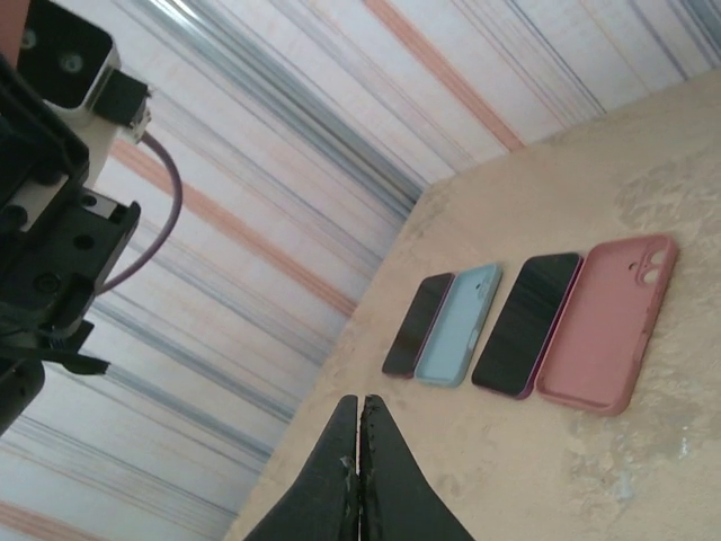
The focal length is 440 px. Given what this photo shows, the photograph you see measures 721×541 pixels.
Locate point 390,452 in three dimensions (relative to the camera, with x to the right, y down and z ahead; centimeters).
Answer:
(0.5, 3.1, 7.3)

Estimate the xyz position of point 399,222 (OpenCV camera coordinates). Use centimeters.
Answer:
(8.4, -9.2, 90.5)

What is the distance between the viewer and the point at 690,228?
339 millimetres

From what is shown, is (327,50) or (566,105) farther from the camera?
(327,50)

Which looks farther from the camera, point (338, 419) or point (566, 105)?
point (566, 105)

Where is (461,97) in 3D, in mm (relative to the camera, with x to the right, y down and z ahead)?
(146, -240, 623)

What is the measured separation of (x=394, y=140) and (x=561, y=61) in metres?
0.338

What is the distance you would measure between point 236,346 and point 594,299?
22.63 inches

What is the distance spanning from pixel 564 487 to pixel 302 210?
633 millimetres

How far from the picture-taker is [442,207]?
744mm

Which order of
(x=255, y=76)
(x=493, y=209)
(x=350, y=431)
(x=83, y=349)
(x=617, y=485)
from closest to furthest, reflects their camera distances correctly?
(x=350, y=431) < (x=617, y=485) < (x=493, y=209) < (x=83, y=349) < (x=255, y=76)

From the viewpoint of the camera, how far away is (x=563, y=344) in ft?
1.209

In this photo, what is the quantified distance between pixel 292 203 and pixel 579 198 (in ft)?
1.642

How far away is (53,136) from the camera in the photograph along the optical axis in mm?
158

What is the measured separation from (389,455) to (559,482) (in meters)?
0.292

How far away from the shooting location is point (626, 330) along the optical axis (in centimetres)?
32.9

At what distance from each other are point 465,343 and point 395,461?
0.415 metres

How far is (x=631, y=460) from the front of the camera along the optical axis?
275 mm

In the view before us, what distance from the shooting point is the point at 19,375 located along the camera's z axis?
0.883 ft

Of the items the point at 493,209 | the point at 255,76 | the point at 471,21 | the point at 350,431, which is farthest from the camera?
the point at 255,76

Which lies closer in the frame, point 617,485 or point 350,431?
point 350,431

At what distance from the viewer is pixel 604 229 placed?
0.412m

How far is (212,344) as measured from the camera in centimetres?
74.6
